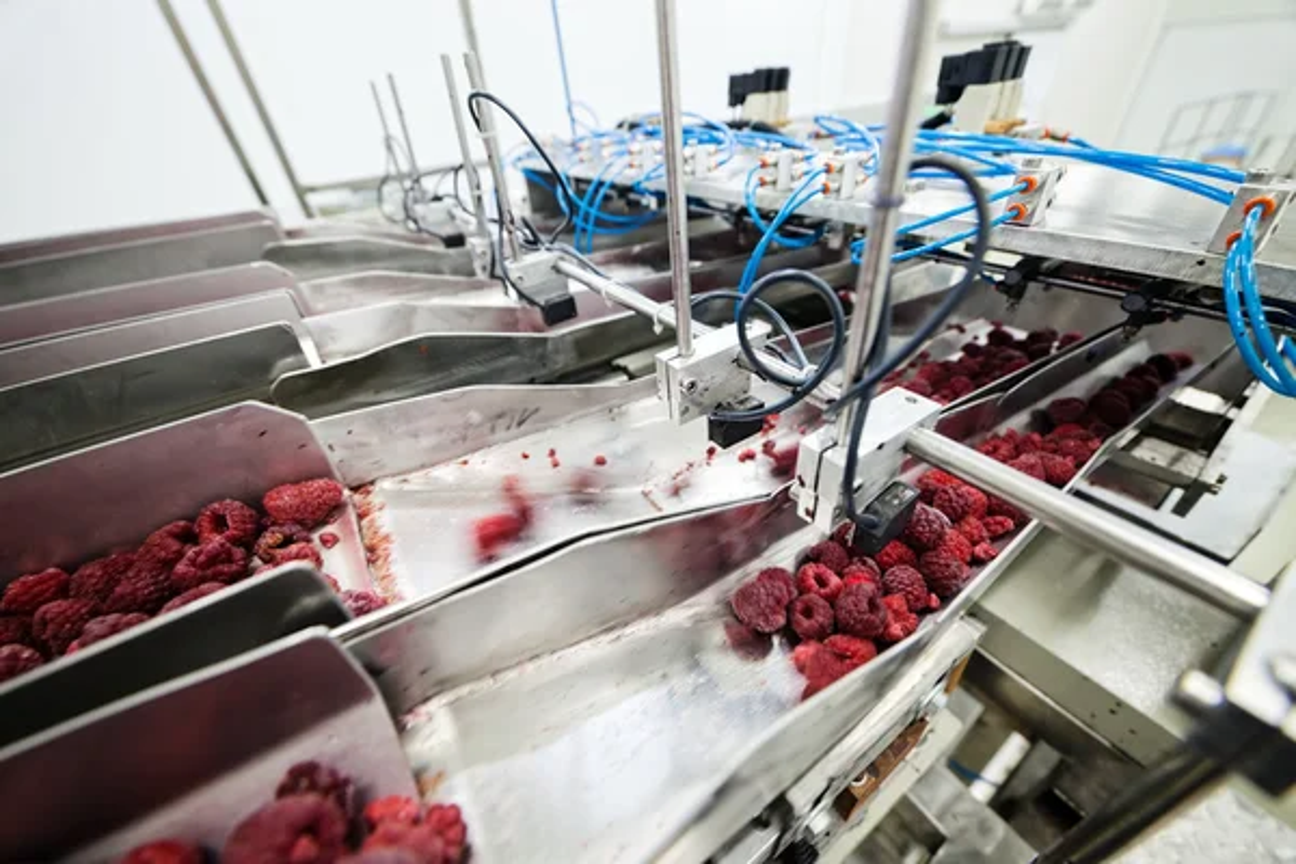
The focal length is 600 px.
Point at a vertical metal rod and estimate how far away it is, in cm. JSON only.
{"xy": [493, 156], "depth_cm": 41.9}
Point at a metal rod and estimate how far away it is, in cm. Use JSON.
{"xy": [1096, 525], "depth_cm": 20.0}
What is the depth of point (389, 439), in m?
0.401
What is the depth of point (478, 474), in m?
0.423
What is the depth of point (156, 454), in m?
0.335
